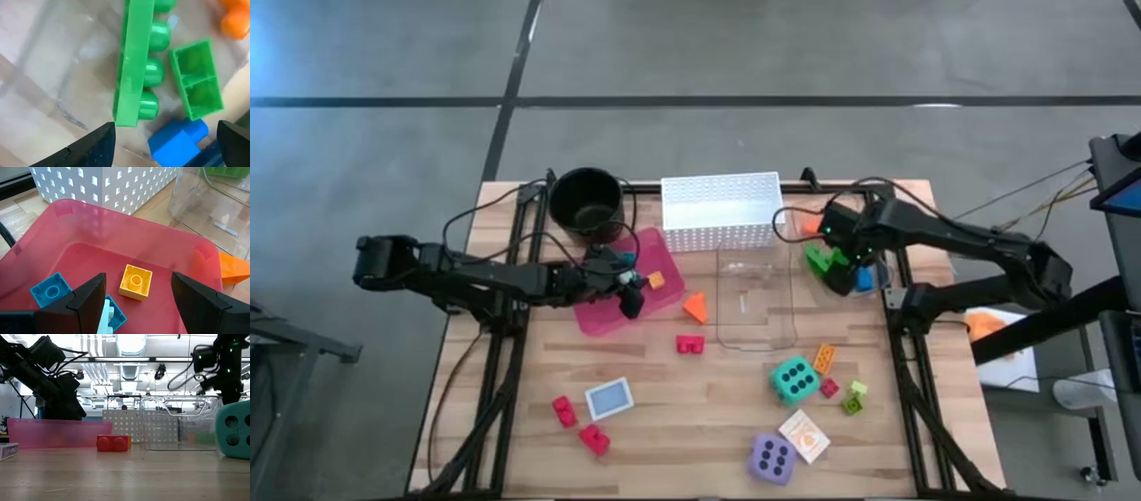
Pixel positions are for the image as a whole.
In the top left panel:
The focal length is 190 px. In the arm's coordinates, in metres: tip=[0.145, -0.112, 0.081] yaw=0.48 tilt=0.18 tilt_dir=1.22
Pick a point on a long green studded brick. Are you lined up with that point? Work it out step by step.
Long green studded brick: pixel (137, 62)
Where the gripper would land: (154, 103)
Gap right in the image ~ -0.016 m
Gap up in the image ~ 0.036 m
Image right, in the arm's axes = (cos(yaw), sin(yaw)) = (cos(0.48), sin(0.48)) = (0.887, 0.462)
Image up, in the arm's axes = (-sin(yaw), cos(yaw)) = (-0.462, 0.887)
Move = gap right * image right + gap up * image up = -0.016 * (0.887, 0.462) + 0.036 * (-0.462, 0.887) = (-0.031, 0.025) m
Target = tip + move = (0.145, -0.112) + (-0.031, 0.025) = (0.114, -0.087) m
Length of the move = sqrt((-0.031)**2 + 0.025**2) = 0.040 m
Lined up (within 0.02 m)? 0.040 >= 0.02, so no
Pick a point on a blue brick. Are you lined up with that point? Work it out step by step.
Blue brick: pixel (177, 144)
Where the gripper would land: (154, 103)
Gap right in the image ~ 0.021 m
Gap up in the image ~ -0.039 m
Image right, in the arm's axes = (cos(yaw), sin(yaw)) = (cos(0.48), sin(0.48)) = (0.887, 0.462)
Image up, in the arm's axes = (-sin(yaw), cos(yaw)) = (-0.462, 0.887)
Move = gap right * image right + gap up * image up = 0.021 * (0.887, 0.462) + (-0.039) * (-0.462, 0.887) = (0.037, -0.025) m
Target = tip + move = (0.145, -0.112) + (0.037, -0.025) = (0.182, -0.137) m
Length of the move = sqrt(0.037**2 + (-0.025)**2) = 0.045 m
Lined up (within 0.02 m)? 0.045 >= 0.02, so no
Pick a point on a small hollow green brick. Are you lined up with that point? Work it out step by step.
Small hollow green brick: pixel (198, 80)
Where the gripper would land: (154, 103)
Gap right in the image ~ 0.035 m
Gap up in the image ~ 0.021 m
Image right, in the arm's axes = (cos(yaw), sin(yaw)) = (cos(0.48), sin(0.48)) = (0.887, 0.462)
Image up, in the arm's axes = (-sin(yaw), cos(yaw)) = (-0.462, 0.887)
Move = gap right * image right + gap up * image up = 0.035 * (0.887, 0.462) + 0.021 * (-0.462, 0.887) = (0.021, 0.035) m
Target = tip + move = (0.145, -0.112) + (0.021, 0.035) = (0.166, -0.077) m
Length of the move = sqrt(0.021**2 + 0.035**2) = 0.041 m
Lined up (within 0.02 m)? 0.041 >= 0.02, so no
